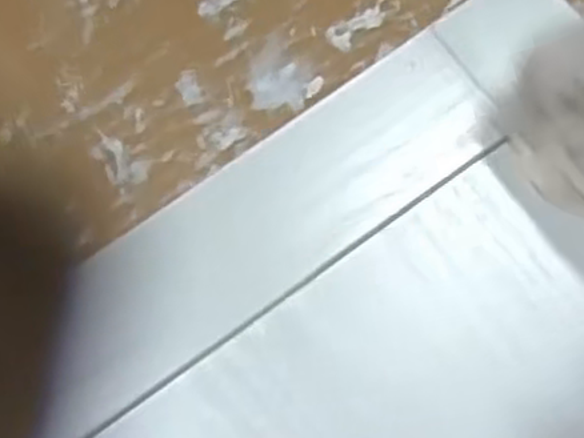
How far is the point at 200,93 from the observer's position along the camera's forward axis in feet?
1.167

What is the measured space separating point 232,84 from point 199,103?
0.015 metres

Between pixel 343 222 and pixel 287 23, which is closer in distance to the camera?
pixel 343 222

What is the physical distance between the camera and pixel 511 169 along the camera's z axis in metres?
0.273

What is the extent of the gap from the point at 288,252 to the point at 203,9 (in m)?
0.139

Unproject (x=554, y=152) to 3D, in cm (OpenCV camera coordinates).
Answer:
(7.2, -1.8, 25.9)

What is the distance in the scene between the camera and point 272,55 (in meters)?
0.361

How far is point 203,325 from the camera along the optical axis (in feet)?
0.847

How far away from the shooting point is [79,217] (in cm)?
33.8

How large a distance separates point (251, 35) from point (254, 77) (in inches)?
0.73

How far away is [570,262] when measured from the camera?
0.268 metres

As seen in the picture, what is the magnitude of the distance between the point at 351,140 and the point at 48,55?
0.147 metres

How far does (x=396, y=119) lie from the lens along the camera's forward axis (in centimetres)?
27.6

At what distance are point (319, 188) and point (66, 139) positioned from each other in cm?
12.3

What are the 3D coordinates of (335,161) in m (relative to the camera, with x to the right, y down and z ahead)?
(0.013, -0.017, 0.274)

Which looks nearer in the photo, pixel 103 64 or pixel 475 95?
pixel 475 95

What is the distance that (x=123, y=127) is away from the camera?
0.352 meters

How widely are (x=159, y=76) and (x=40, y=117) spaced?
0.048 metres

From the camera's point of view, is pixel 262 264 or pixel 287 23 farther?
pixel 287 23

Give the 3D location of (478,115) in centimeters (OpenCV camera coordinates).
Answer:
(5.4, -3.0, 27.3)

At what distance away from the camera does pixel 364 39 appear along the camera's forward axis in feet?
1.192
